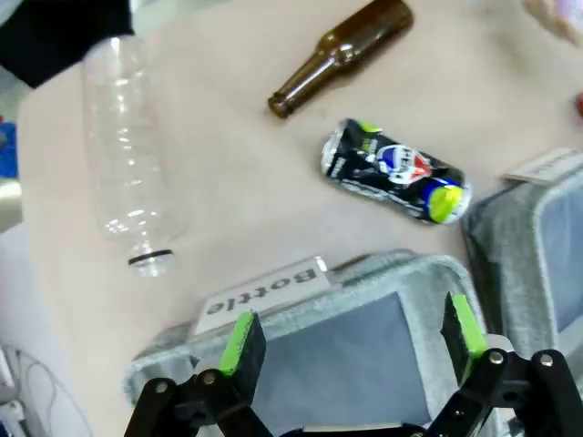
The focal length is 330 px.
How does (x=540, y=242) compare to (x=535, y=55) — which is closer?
(x=540, y=242)

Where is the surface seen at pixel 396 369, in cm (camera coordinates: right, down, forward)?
(10.5, 14.5, 29.6)

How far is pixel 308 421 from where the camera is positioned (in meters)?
0.291

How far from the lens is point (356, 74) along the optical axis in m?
0.333

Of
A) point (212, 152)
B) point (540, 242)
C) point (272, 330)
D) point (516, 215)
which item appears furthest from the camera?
point (212, 152)

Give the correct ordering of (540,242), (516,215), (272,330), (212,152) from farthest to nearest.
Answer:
1. (212,152)
2. (272,330)
3. (516,215)
4. (540,242)

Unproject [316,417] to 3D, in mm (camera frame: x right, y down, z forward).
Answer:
(25, 194, 291)

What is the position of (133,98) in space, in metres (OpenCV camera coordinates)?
(-0.154, -0.121, 0.280)

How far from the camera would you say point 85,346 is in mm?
296

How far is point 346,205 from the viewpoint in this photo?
0.316m

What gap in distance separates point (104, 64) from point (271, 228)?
0.234m

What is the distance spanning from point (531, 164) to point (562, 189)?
0.415ft

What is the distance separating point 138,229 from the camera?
11.08 inches

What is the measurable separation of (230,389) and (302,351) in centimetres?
21.2

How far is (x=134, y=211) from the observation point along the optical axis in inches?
10.95

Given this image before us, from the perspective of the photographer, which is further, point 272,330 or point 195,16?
point 195,16

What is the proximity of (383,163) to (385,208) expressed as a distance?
0.198 feet

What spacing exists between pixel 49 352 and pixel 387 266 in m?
0.382

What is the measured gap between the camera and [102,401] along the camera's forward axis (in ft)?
0.953

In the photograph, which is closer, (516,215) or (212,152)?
(516,215)

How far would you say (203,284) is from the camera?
306mm

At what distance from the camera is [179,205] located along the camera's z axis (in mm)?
314

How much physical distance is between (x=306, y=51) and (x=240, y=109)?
102 millimetres
